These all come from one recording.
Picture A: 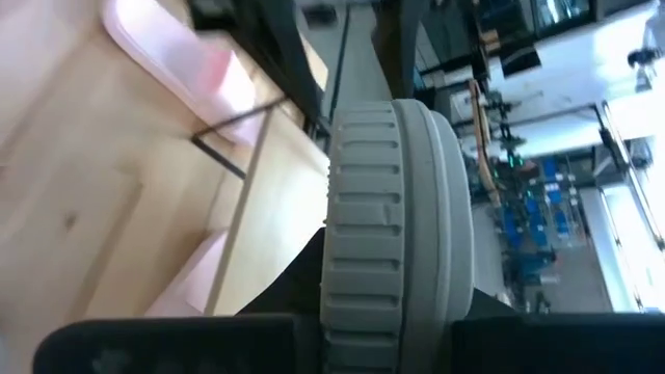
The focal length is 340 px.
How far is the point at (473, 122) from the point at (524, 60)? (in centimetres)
Roughly 87 centimeters
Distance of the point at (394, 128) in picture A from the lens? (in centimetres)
Roughly 8 centimeters
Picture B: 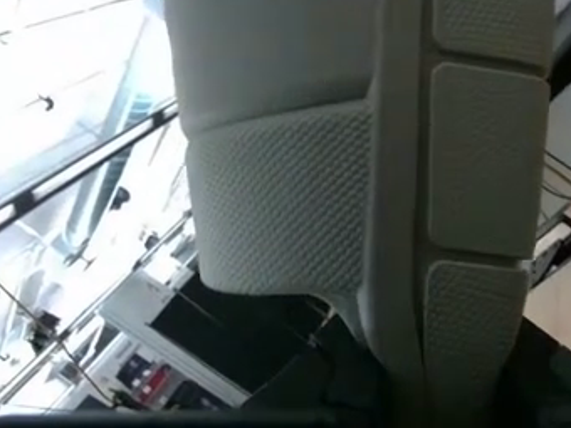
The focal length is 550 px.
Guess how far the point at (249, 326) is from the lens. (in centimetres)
Roughly 565 centimeters
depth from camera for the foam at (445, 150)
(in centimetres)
Roughly 7 centimeters
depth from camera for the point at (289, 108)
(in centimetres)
Roughly 7 centimeters
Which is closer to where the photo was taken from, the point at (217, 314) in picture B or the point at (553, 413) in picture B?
The point at (553, 413) in picture B
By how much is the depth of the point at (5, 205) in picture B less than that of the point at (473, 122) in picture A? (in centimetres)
59 centimeters
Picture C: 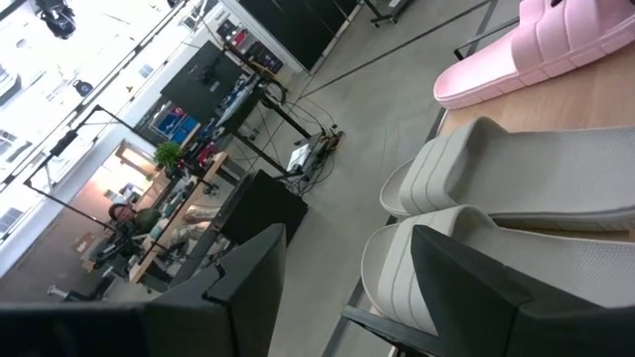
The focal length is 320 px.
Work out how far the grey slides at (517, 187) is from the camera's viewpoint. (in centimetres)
Roughly 26 centimeters
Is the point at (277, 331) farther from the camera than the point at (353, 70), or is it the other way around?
The point at (353, 70)
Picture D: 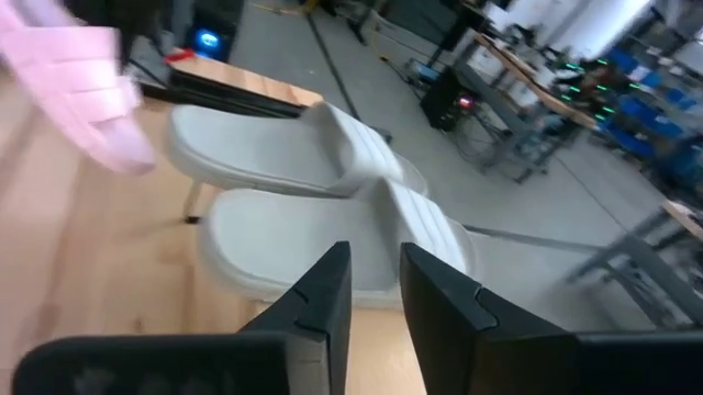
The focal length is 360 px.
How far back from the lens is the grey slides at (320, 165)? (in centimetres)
Roughly 32 centimeters
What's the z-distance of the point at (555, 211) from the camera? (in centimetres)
Roughly 351 centimeters
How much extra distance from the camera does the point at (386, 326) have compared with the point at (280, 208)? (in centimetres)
Roughly 20 centimeters
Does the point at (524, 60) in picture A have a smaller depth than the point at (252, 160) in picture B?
No
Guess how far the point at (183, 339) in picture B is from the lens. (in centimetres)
Roughly 548 centimeters
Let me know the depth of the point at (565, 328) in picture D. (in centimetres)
Roughly 220 centimeters
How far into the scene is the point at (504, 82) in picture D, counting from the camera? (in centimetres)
Roughly 338 centimeters
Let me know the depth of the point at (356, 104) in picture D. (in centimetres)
Roughly 310 centimeters
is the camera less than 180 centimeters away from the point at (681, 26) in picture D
No
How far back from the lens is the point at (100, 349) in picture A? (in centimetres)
Roughly 4 centimeters
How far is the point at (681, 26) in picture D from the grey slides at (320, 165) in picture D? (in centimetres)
Roughly 597 centimeters
